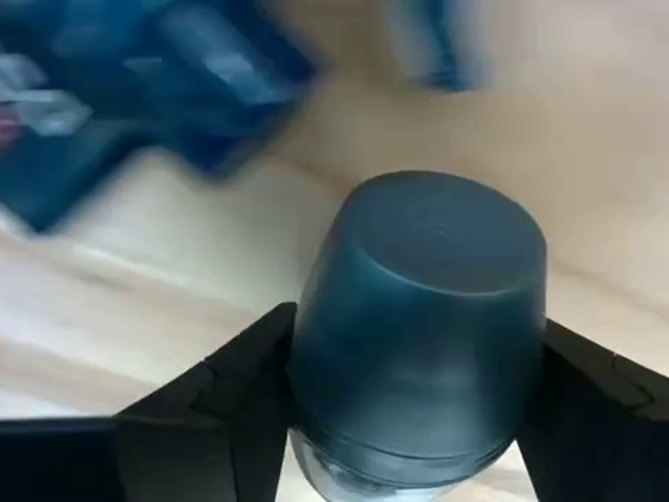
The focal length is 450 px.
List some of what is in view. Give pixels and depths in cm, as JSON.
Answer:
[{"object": "grey oval bottle", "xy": [418, 321], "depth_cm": 6.8}]

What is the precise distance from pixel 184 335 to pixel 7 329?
56mm

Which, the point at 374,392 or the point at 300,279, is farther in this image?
the point at 300,279

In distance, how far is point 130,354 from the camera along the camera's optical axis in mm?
137

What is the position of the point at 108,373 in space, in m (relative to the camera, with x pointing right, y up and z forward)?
(-0.069, -0.037, 0.143)

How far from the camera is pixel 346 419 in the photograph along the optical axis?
0.249ft

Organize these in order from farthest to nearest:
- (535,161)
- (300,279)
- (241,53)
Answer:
(300,279)
(535,161)
(241,53)

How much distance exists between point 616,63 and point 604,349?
50 mm

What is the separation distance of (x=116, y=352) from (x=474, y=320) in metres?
0.112

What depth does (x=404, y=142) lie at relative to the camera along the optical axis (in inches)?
3.56

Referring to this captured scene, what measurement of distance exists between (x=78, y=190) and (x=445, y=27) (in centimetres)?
8.3

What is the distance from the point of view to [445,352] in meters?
0.069

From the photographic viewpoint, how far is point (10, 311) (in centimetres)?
13.5

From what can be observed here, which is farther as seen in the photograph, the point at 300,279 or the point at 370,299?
the point at 300,279

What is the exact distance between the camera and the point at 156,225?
11.1 centimetres

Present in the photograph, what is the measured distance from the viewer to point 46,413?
0.524ft

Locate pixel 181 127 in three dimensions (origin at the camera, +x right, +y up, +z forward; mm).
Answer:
(-23, 19, 71)

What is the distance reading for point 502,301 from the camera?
0.068 m
